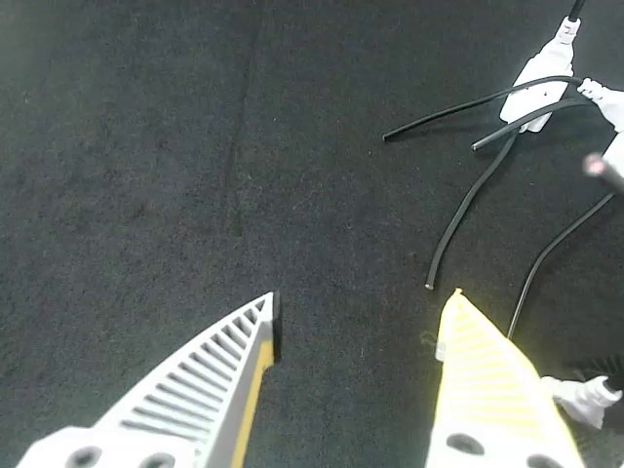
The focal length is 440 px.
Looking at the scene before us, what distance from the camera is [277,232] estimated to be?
26.5 cm

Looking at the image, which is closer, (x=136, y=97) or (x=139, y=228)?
(x=139, y=228)

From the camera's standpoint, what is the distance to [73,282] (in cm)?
25.9

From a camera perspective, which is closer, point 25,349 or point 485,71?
point 25,349

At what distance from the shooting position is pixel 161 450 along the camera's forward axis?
0.070m

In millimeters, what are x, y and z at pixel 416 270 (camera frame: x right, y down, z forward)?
(65, 23, 250)

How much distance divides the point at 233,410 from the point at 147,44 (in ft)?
1.069

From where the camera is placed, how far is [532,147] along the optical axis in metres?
0.281

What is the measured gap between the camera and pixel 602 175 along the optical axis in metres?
0.269

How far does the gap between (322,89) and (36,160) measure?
7.85 inches

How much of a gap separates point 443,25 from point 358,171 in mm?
143

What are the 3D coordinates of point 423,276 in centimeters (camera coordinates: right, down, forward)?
(6.8, 2.7, 24.8)

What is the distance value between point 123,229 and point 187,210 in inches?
1.58

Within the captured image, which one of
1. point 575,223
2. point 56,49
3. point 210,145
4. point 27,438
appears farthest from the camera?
point 56,49

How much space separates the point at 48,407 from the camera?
0.229 meters

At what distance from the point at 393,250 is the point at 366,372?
0.232ft

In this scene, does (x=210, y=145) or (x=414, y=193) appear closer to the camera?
(x=414, y=193)

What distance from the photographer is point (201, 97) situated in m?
0.314

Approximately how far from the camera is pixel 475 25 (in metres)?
0.329

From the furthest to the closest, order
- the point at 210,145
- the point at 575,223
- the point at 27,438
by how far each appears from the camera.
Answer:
the point at 210,145
the point at 575,223
the point at 27,438

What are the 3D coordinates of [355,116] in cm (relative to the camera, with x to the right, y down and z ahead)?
(3.6, -7.6, 29.9)

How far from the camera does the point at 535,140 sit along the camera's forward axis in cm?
28.3

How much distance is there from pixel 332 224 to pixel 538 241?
0.384 ft
